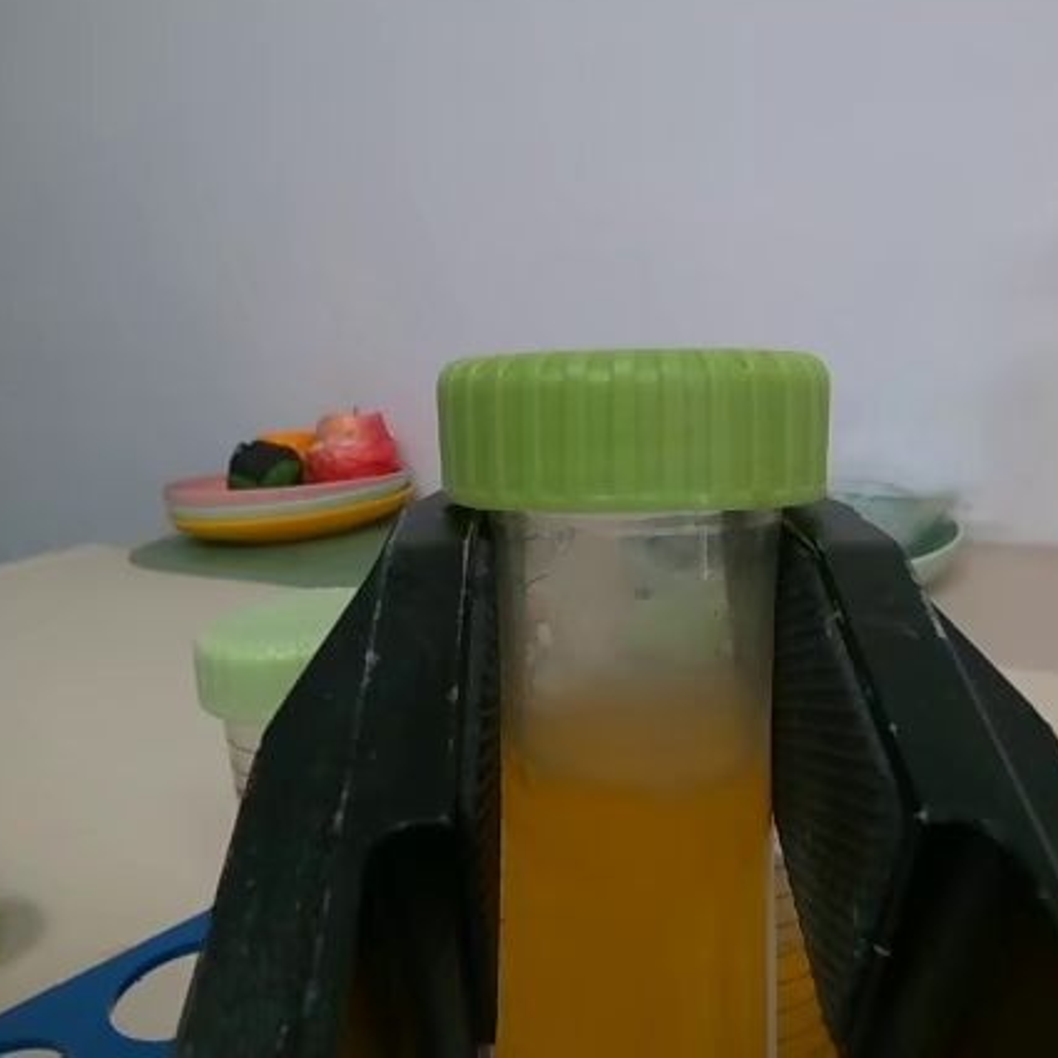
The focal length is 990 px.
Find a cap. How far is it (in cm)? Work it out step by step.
Pixel: (653, 429)
Edges: (439, 430), (827, 430)
Apparent span = 827 - 439 = 388 px
Physical span ~ 3.2 cm
Depth = focal length * physical span / apparent span = 990 * 3.2 / 388 = 8.2 cm
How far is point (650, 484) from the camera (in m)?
0.07
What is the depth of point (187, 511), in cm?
75.2
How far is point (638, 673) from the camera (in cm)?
8.3
